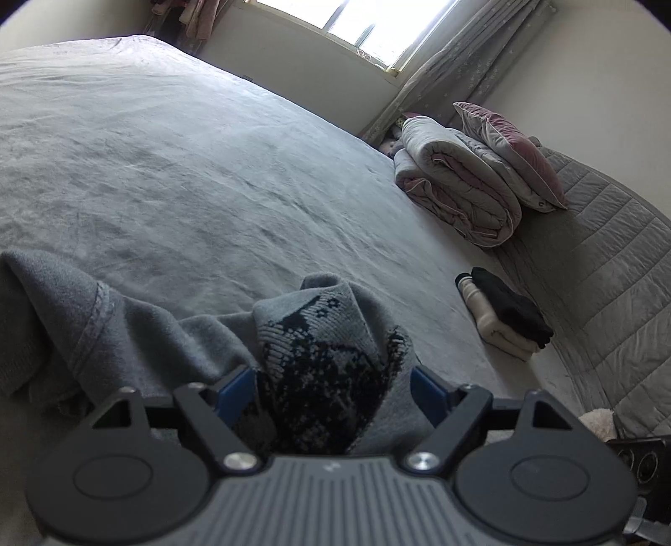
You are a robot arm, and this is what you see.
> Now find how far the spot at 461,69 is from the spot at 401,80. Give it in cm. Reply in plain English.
The segment joining the spot at 401,80 and the spot at 461,69 has a length of 50.0 cm.
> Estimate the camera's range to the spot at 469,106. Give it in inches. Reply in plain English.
The z-distance from the camera to the spot at 469,106 is 46.8 in.
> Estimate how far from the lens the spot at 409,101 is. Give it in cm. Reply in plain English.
The distance between the lens and the spot at 409,101 is 193.6 cm.
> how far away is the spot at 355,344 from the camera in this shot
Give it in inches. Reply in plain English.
The depth of the spot at 355,344 is 7.3 in.
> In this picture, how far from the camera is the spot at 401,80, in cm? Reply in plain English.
The camera is separated from the spot at 401,80 by 196.0 cm.
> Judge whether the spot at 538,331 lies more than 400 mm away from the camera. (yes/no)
yes
